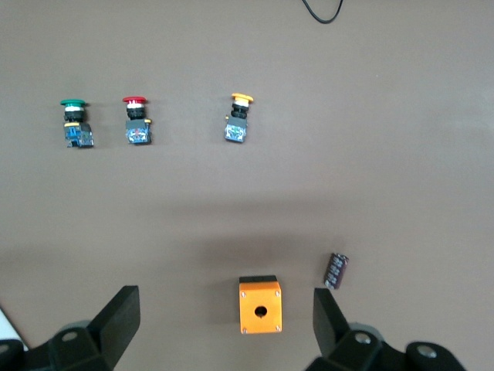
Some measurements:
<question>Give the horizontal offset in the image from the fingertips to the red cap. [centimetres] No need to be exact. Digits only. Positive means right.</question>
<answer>-19</answer>
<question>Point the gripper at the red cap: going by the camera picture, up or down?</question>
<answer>up</answer>
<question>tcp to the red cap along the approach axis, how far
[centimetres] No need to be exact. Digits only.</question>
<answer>36</answer>
